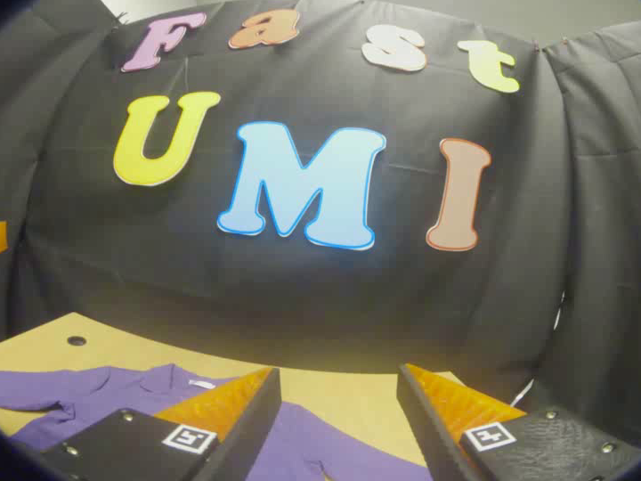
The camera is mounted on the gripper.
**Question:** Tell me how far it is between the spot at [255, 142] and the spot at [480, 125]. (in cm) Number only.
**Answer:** 35.3

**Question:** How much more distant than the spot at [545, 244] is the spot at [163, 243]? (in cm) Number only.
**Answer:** 11.7

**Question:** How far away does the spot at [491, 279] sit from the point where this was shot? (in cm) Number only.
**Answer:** 44.3

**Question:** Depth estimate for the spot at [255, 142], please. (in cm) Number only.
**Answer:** 41.9

